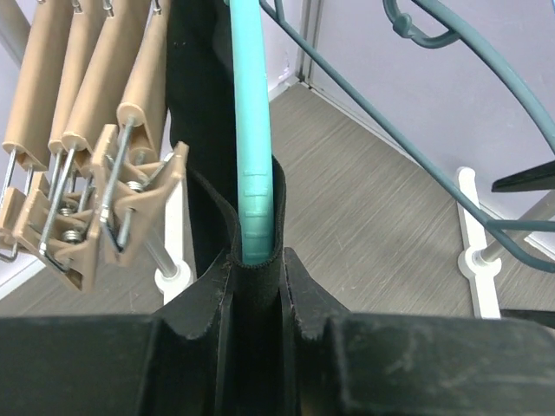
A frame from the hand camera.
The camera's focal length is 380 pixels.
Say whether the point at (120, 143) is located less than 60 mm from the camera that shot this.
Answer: no
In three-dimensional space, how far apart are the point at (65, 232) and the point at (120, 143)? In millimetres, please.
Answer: 45
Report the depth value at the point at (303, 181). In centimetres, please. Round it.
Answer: 71
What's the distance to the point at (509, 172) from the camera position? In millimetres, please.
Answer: 671
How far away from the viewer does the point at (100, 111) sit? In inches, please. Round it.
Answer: 6
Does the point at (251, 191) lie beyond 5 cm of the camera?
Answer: yes
